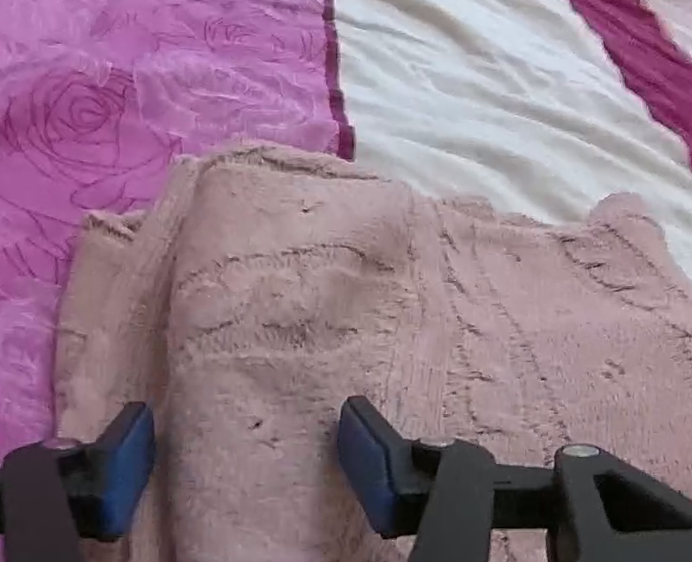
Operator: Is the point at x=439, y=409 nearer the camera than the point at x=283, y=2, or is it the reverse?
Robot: It looks like the point at x=439, y=409 is nearer.
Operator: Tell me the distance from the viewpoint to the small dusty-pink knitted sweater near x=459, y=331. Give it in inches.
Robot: Estimated at 7.7 inches.
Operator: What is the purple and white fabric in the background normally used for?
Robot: It is normally used to cover a bed.
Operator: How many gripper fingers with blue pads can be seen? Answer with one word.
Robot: Two
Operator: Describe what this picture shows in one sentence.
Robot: A robot gripper with two blue-padded fingers is held over a dusty-pink knitted garment lying on a purple, white and magenta bedsheet.
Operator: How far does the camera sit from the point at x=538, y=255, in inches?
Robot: Its depth is about 9.6 inches.
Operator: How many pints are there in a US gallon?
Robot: There are eight pints in a US gallon.
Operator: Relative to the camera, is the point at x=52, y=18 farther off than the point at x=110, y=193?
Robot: yes
